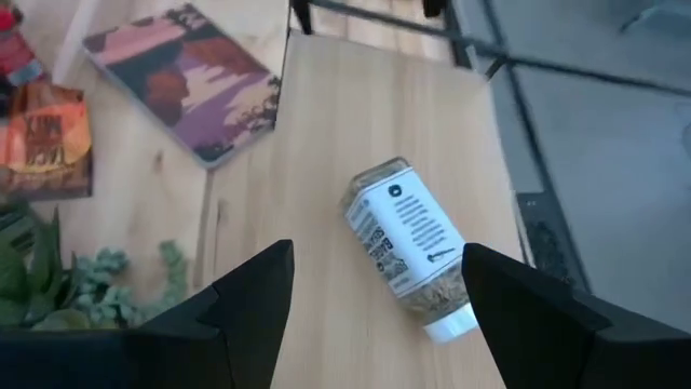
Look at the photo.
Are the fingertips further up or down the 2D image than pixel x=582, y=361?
up
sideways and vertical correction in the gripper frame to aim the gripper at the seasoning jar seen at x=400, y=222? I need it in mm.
right: 20 mm, down: 31 mm
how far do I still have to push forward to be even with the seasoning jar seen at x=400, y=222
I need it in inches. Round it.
~4 in
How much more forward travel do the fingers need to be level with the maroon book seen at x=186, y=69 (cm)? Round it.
~36 cm
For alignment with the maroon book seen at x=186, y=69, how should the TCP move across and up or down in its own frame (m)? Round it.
left: 0.21 m, up: 0.05 m
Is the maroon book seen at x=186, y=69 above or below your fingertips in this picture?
above
